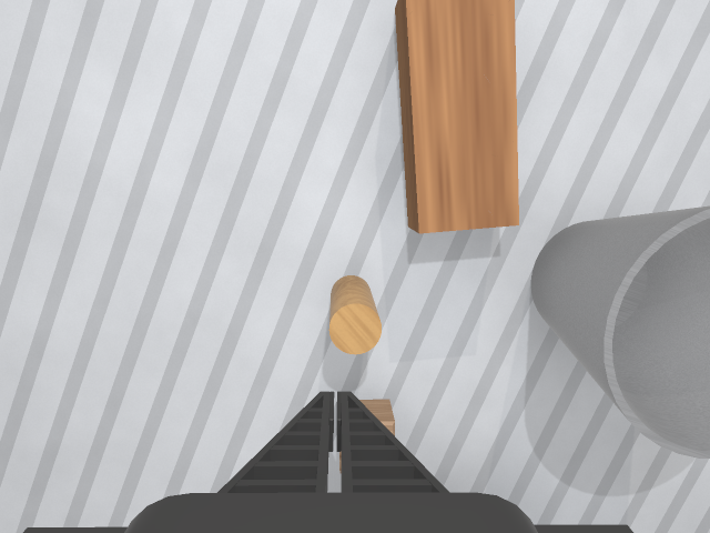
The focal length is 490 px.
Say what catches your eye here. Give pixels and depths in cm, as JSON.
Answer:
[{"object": "cylinder", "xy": [353, 315], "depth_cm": 19.7}, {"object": "block", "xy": [458, 113], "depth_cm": 21.1}, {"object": "cup", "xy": [646, 321], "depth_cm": 25.2}]

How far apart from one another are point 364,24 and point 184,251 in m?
0.14

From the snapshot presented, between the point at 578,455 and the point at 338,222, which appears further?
the point at 578,455

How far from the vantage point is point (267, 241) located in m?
0.25

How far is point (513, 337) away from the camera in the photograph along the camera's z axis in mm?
266

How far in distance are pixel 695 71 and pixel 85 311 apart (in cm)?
33.6

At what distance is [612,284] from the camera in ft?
0.55

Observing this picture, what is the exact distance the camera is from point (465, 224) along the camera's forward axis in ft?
0.72

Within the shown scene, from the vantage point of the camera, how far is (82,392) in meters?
0.26

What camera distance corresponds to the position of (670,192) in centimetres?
25.6

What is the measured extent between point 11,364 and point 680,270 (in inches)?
13.57

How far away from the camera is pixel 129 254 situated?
0.25 m

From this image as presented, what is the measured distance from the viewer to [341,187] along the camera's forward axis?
0.25 m

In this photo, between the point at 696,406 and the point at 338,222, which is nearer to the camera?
the point at 696,406

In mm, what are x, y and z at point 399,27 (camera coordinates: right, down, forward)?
(21, -110, 224)

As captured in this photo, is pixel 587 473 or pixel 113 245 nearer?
pixel 113 245

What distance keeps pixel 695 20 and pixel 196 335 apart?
30.0 cm

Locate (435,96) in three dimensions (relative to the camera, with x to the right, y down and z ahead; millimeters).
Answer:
(35, -73, 210)
